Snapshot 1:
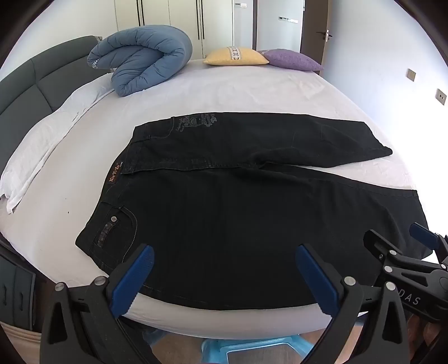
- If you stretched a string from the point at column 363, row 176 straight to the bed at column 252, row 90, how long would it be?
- approx. 0.50 meters
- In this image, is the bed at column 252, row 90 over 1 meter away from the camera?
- no
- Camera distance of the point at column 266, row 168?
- approx. 0.31 meters
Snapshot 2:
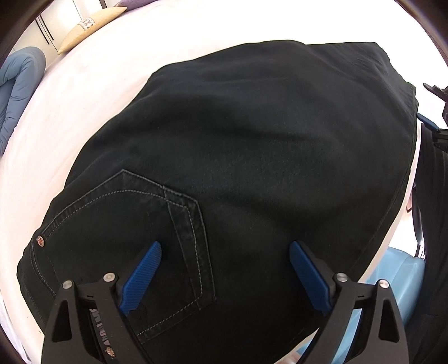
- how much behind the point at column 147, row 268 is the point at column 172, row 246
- approx. 0.03 meters
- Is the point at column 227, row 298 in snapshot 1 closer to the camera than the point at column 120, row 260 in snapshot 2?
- no
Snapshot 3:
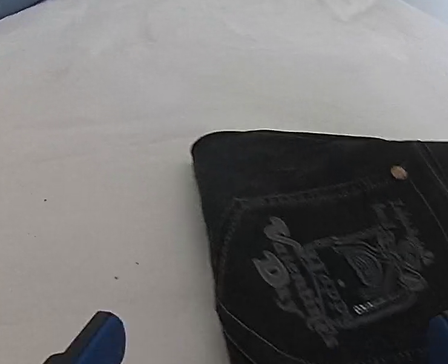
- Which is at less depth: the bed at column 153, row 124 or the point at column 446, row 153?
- the point at column 446, row 153
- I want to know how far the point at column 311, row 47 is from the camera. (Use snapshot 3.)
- approx. 0.55 meters
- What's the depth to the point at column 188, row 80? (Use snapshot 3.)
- approx. 0.46 meters
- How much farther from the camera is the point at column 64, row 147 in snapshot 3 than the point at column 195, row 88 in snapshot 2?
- 0.21 meters
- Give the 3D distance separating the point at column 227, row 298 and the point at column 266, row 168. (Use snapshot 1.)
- approx. 0.23 meters
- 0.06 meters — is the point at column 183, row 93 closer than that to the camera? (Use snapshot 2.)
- no
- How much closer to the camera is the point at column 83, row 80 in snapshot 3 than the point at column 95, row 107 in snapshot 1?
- 0.20 meters
